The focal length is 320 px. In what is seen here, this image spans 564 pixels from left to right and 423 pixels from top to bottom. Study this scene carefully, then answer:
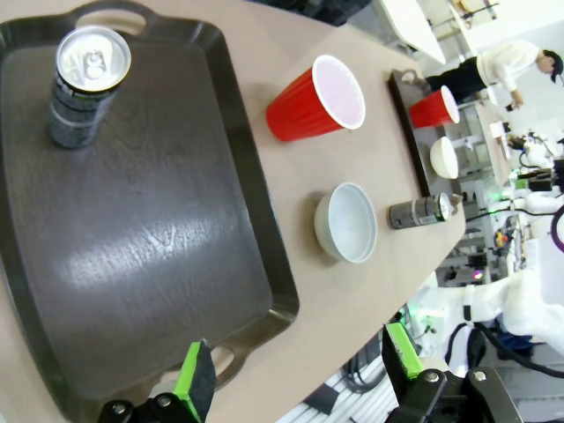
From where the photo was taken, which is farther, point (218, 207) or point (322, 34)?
point (322, 34)

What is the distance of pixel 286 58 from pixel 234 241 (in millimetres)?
325

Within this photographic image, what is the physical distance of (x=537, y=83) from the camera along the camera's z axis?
2576mm

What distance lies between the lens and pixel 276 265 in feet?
1.29

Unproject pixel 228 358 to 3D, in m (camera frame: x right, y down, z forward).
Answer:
(-0.053, 0.159, 0.337)

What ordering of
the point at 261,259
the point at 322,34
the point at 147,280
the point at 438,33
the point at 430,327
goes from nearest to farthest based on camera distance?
the point at 147,280 → the point at 261,259 → the point at 322,34 → the point at 430,327 → the point at 438,33

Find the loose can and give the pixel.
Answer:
(422, 211)

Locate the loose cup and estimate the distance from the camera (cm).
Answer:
(316, 97), 34.3 cm

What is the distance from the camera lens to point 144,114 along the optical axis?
1.013 feet

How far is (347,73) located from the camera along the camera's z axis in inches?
15.15

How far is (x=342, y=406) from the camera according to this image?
772 millimetres

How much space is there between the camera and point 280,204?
0.43m

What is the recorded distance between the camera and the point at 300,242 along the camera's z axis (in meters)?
0.45

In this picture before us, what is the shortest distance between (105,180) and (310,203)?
11.49 inches

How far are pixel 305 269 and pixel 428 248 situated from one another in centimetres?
41.7

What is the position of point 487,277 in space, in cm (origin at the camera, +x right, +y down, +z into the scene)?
(189.0, 52.3, 237.8)

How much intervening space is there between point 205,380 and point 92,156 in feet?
0.79

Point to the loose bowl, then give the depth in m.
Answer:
[346,222], 0.484 m

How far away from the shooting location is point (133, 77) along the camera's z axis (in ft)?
0.99

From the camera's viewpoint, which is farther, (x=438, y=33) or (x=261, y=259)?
(x=438, y=33)
